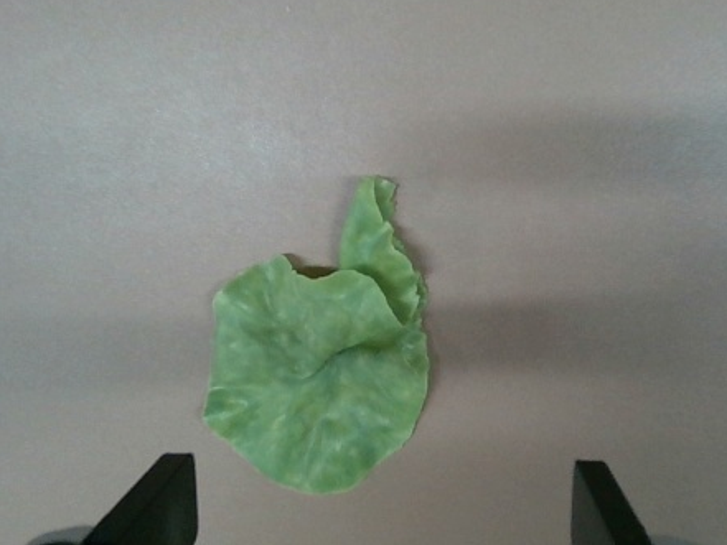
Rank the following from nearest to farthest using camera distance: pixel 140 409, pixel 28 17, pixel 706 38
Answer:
pixel 706 38, pixel 28 17, pixel 140 409

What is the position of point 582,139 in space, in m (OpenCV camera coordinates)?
(0.098, -0.060, 0.275)

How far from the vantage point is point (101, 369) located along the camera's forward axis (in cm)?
31.8

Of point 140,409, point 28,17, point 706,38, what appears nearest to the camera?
point 706,38

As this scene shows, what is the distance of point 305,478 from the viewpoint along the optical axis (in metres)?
0.315

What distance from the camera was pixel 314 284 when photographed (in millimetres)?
278

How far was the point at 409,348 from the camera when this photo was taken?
295 millimetres

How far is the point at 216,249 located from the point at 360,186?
0.073 meters

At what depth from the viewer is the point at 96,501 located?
1.086 ft

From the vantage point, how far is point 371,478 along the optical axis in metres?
0.316

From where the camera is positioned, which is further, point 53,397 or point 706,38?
point 53,397

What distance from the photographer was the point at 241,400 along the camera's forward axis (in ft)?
1.021

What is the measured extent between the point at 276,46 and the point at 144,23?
0.058 metres

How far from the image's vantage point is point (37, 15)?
0.288 meters

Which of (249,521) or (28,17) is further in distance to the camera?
(249,521)

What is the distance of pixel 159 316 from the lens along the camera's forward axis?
0.310m

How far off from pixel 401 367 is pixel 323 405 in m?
0.043

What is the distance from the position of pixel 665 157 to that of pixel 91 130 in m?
0.258

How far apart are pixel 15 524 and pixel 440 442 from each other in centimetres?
21.5

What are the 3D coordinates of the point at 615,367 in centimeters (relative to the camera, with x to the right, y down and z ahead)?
(11.9, 4.5, 29.4)

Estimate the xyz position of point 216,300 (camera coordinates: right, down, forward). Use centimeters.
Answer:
(-6.6, 1.3, 30.0)

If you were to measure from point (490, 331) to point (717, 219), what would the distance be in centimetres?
11.6

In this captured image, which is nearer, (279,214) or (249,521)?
(279,214)
